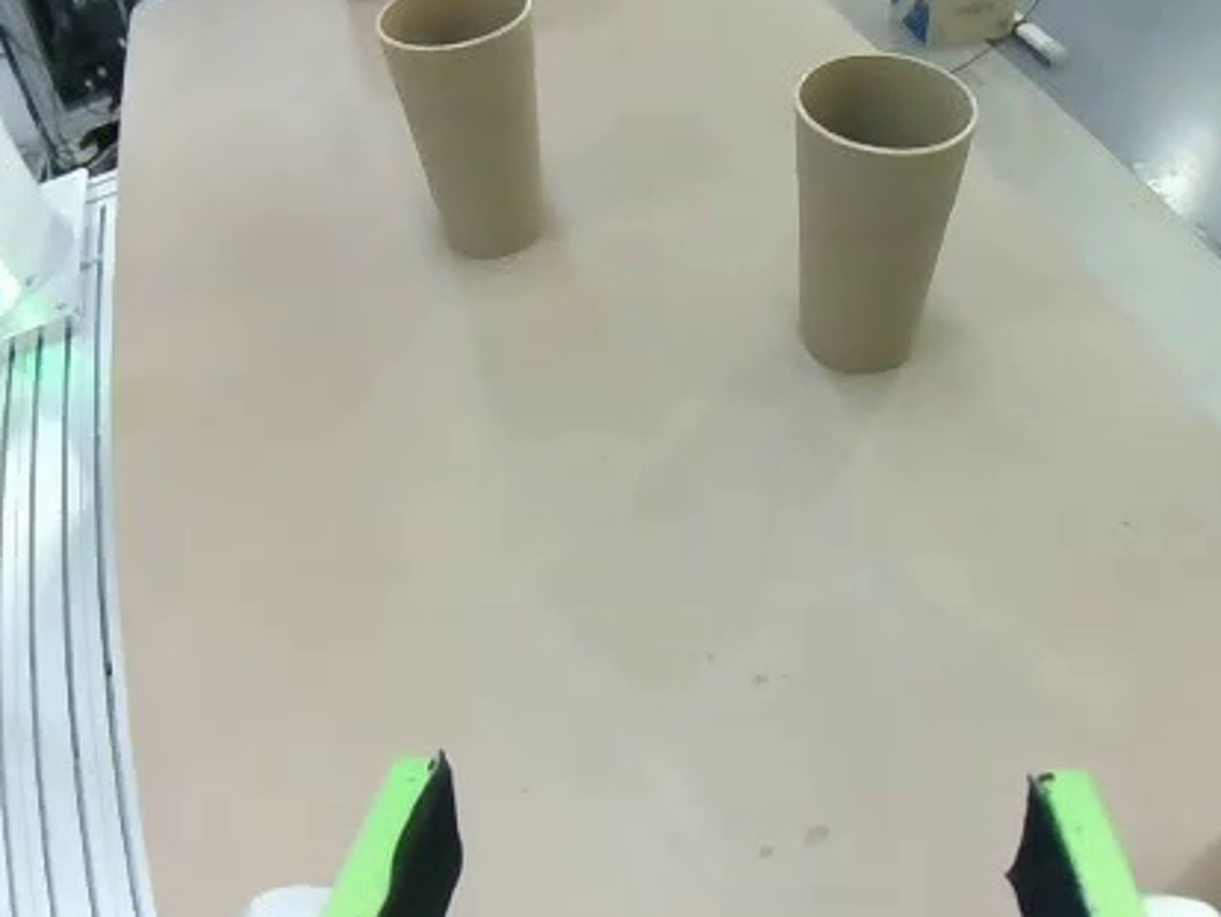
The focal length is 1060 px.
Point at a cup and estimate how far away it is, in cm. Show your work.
Position in the image: (862, 104)
Opposite edges: (800, 213), (948, 213)
Size in the image = 948 - 800 = 148 px
Real size: about 7.3 cm
Depth = focal length * real size / size in the image = 1060 * 7.3 / 148 = 52.3 cm
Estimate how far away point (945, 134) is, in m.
0.499
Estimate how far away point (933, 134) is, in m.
0.510
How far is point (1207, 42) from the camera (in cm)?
246.0
